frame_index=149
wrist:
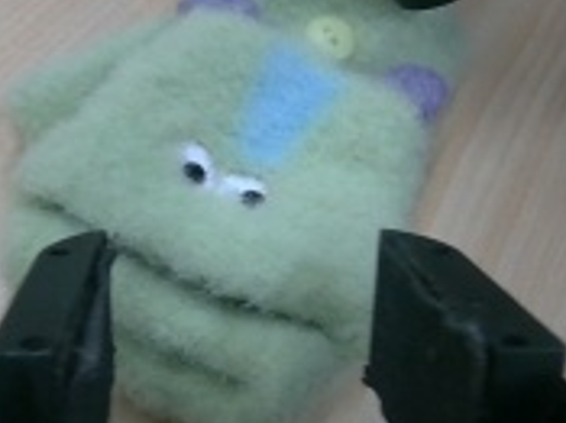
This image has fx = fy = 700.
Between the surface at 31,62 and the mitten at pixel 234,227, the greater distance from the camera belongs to the surface at 31,62.
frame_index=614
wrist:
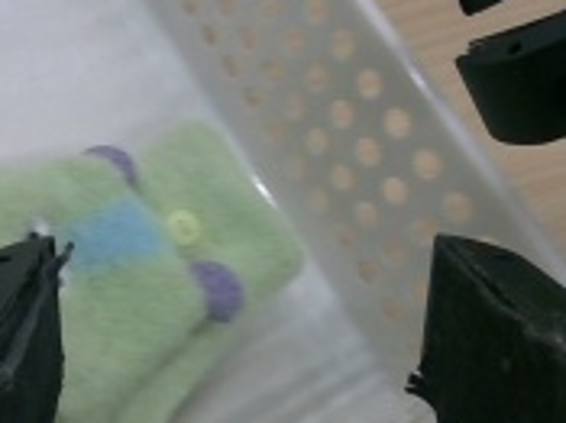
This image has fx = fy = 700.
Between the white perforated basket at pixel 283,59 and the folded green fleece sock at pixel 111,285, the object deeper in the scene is the white perforated basket.
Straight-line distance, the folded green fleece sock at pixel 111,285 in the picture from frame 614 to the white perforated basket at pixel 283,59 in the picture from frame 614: ten centimetres.
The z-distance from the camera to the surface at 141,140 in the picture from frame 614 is twenty-six centimetres.
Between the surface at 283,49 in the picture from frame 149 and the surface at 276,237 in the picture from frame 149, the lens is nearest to the surface at 276,237 in the picture from frame 149.
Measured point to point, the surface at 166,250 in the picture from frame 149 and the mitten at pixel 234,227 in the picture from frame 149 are one centimetre apart.
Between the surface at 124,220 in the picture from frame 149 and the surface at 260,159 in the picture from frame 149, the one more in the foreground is the surface at 124,220 in the picture from frame 149.
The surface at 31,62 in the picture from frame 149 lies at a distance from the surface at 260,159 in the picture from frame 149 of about six centimetres.
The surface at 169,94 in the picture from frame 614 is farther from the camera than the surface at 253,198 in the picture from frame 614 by six centimetres.
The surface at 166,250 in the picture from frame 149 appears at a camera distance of ten centimetres.
